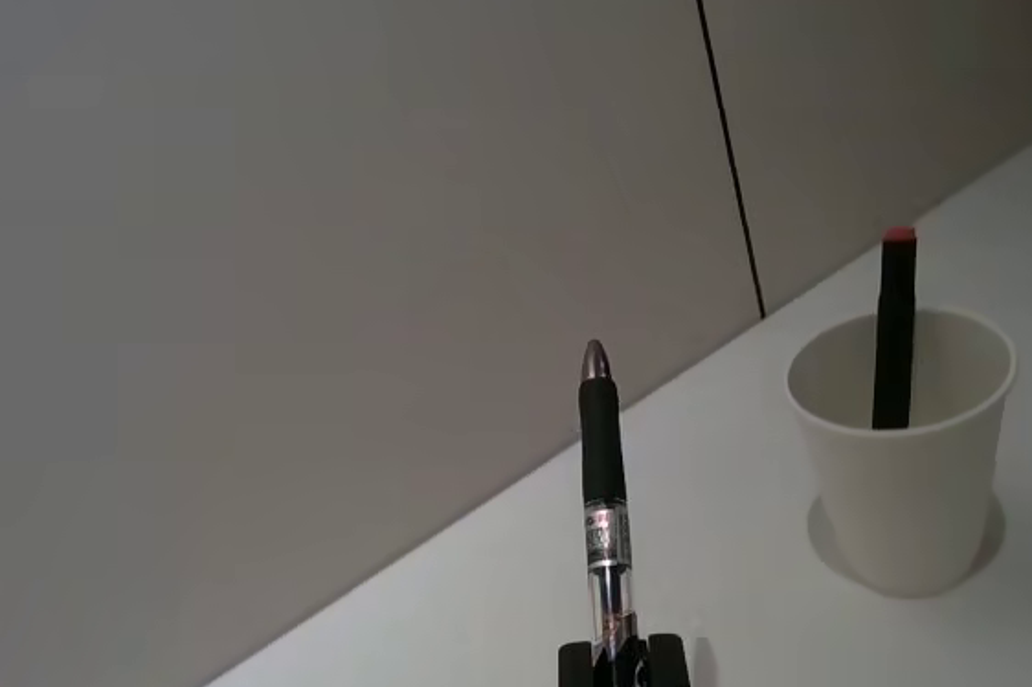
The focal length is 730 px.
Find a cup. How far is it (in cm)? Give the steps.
Pixel: (904, 491)
Edge pixels: (810, 452), (996, 452)
Size in the image = 996 − 810 = 186 px
Real size ≈ 7.0 cm
Depth = focal length × real size ÷ size in the image = 730 × 7.0 ÷ 186 = 27.5 cm
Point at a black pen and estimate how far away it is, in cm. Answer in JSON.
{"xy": [617, 675], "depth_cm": 16.3}
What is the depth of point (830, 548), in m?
0.341
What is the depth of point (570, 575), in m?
0.379
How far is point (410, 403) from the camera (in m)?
0.437
